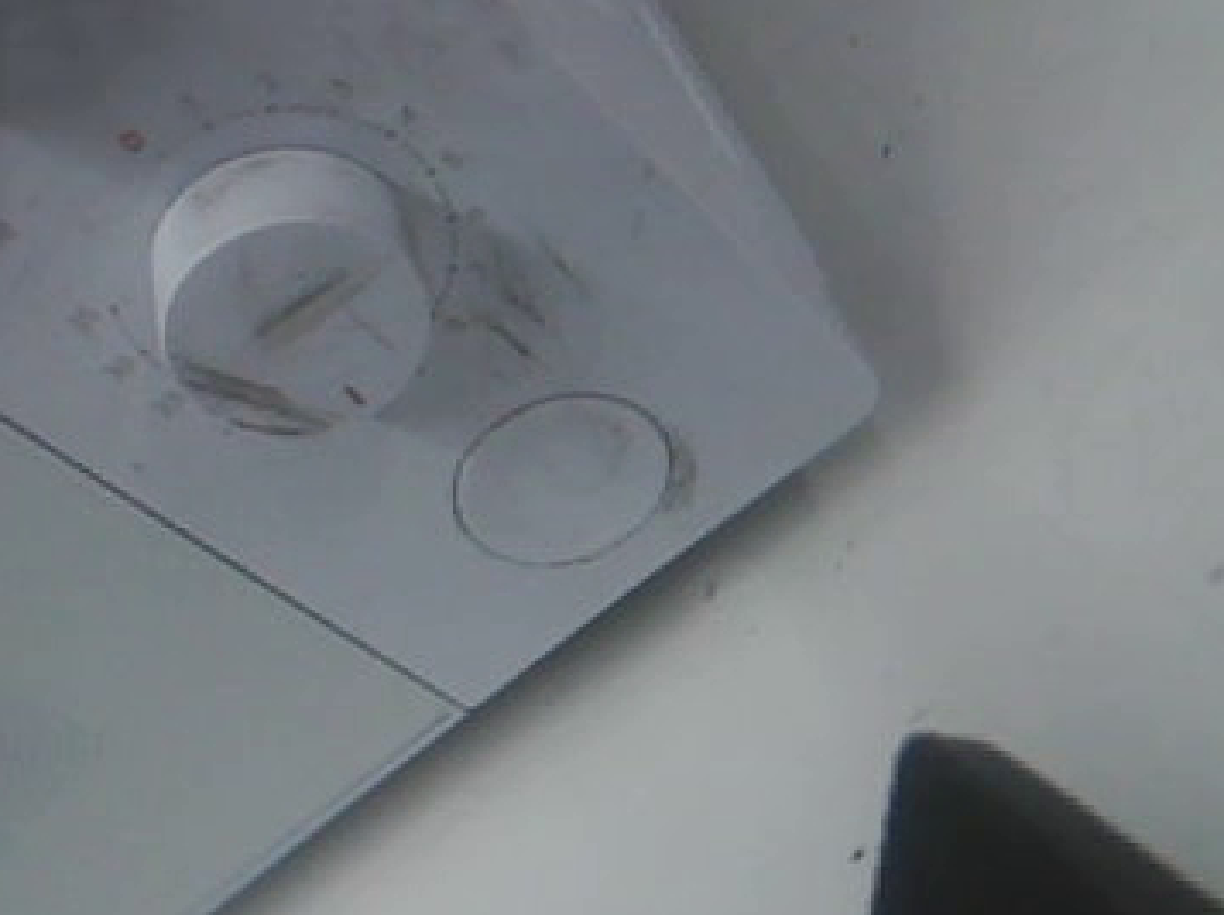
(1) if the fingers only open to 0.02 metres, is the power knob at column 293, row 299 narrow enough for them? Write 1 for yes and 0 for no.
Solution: 0
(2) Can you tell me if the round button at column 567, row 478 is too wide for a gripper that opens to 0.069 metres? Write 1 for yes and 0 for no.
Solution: 0
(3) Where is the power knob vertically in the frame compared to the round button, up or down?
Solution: Up.
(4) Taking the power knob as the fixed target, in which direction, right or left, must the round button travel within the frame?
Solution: Left.
